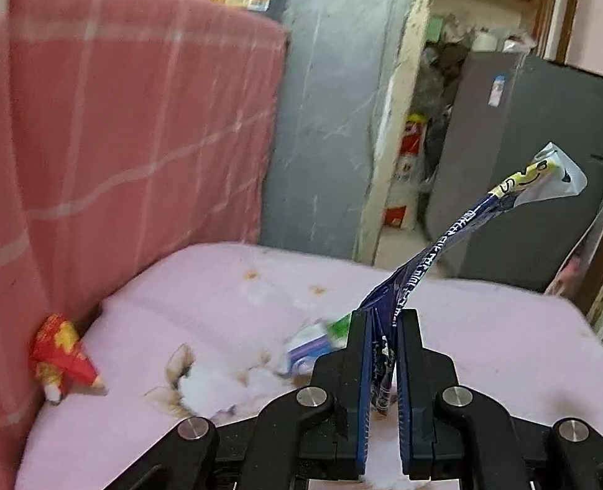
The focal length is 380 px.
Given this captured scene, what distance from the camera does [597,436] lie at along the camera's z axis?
51mm

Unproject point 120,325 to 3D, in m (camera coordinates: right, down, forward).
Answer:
(-0.136, 0.060, 0.257)

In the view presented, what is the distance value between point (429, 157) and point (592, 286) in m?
0.956

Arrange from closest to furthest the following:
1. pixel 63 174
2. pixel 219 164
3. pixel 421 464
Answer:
pixel 421 464 < pixel 63 174 < pixel 219 164

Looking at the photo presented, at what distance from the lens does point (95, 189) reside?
0.233 m

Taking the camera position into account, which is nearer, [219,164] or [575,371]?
[575,371]

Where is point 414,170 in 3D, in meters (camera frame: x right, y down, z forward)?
(0.498, -0.333, 1.615)

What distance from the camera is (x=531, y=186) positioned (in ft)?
0.416

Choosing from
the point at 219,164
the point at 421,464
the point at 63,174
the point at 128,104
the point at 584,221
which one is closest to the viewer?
the point at 421,464

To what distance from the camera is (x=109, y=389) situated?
207 millimetres

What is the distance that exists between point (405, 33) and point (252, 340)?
2.024 feet

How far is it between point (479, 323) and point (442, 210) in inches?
47.09

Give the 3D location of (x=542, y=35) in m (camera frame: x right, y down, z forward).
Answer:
(1.186, -1.083, 1.446)

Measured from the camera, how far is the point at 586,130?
93.3cm

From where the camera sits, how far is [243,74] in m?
0.436

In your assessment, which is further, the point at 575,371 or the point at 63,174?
the point at 575,371

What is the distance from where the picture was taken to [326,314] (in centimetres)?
31.8

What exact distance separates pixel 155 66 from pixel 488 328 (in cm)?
35.5

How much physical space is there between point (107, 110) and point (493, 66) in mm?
1228

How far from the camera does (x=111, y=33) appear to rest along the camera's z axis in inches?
7.04

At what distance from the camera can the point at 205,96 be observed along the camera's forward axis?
349mm

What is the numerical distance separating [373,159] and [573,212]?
850mm

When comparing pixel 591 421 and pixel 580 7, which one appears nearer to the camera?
pixel 591 421
